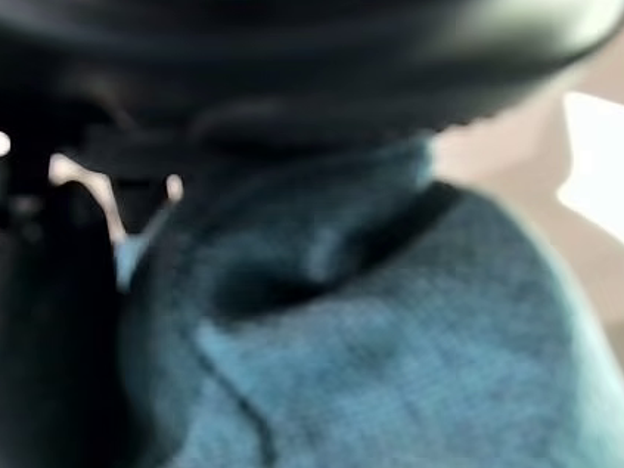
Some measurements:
- viewer distance to the spot at (505, 399): 3.3 inches
- excess range of the spot at (472, 338) relative to the spot at (33, 296): 0.8 inches
- real distance the spot at (455, 207) to the spot at (33, 296): 3.0 inches
